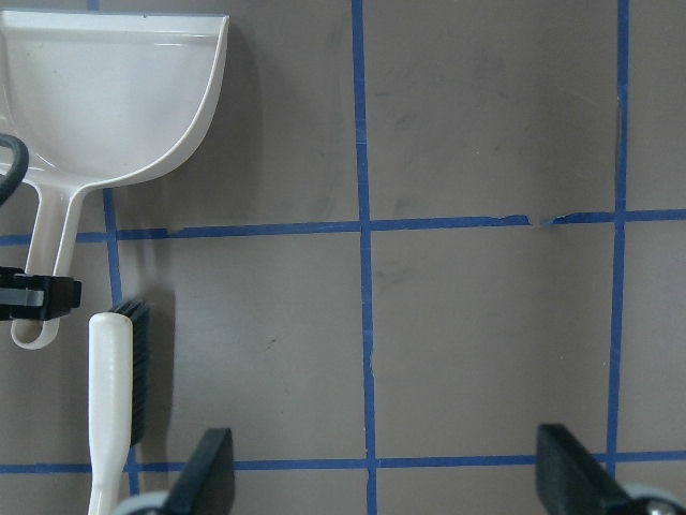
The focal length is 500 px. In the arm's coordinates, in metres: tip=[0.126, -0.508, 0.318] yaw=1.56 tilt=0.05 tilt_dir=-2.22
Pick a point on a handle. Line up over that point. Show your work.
Handle: pixel (54, 240)
Going straight down, the gripper lands at: (372, 297)
Offset right in the picture ~ -0.268 m
Offset up in the picture ~ 0.059 m
Picture right, in the arm's axes = (cos(yaw), sin(yaw)) = (cos(1.56), sin(1.56)) = (0.011, 1.000)
Picture up, in the arm's axes = (-sin(yaw), cos(yaw)) = (-1.000, 0.011)
Move = offset right * picture right + offset up * picture up = -0.268 * (0.011, 1.000) + 0.059 * (-1.000, 0.011) = (-0.062, -0.267) m
New position = tip + move = (0.126, -0.508) + (-0.062, -0.267) = (0.064, -0.775) m
Length of the move = sqrt((-0.062)**2 + (-0.267)**2) = 0.274 m
Lined up before moving (within 0.02 m)? 0.274 >= 0.02, so no
